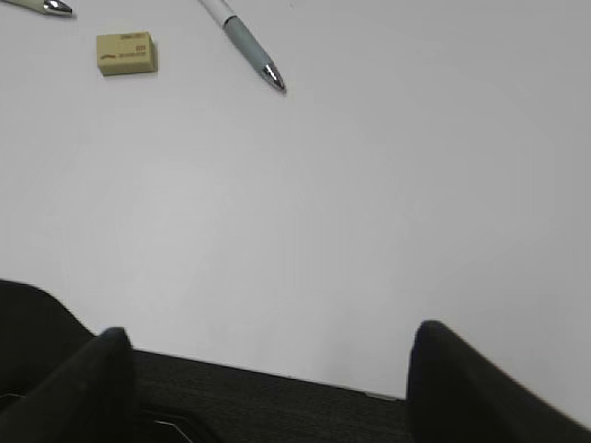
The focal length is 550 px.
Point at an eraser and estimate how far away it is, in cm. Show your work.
Position in the image: (128, 53)
Opposite edges: (96, 56), (155, 51)
Size in the image = sqrt((155 - 96)^2 + (56 - 51)^2) = 59 px
Physical size: about 3.5 cm
Distance from the camera = focal length * physical size / size in the image = 550 * 3.5 / 59 = 32.6 cm
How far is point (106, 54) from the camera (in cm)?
32.8
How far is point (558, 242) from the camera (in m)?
0.309
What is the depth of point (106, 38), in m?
0.331
